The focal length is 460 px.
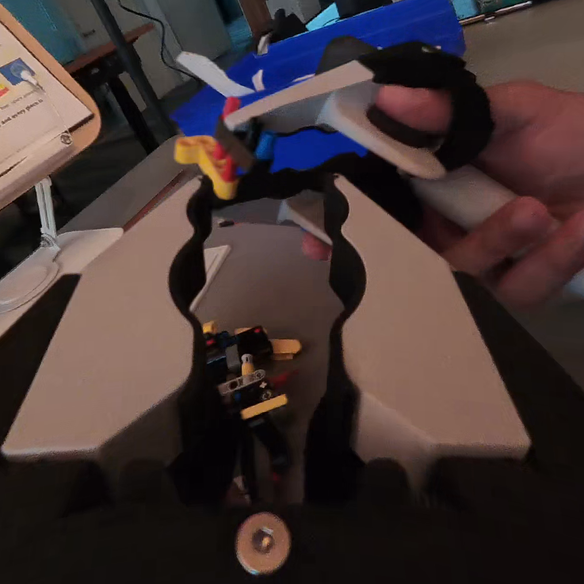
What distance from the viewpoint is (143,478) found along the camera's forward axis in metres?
0.06

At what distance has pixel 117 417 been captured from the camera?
0.227ft

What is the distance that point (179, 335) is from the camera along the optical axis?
0.263 feet

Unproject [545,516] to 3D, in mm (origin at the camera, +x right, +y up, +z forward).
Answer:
(30, -26, 62)

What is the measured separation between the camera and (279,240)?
0.42 meters

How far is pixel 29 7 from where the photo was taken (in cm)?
358.3

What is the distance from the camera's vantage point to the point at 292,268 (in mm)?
379

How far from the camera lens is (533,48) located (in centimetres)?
52.0

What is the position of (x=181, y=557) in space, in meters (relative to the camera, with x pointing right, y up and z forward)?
(-0.012, -0.027, 0.053)

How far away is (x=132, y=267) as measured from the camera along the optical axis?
0.09 m

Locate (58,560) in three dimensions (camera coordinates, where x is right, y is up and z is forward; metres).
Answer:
(-0.025, -0.027, 0.052)

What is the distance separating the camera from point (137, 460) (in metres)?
0.07
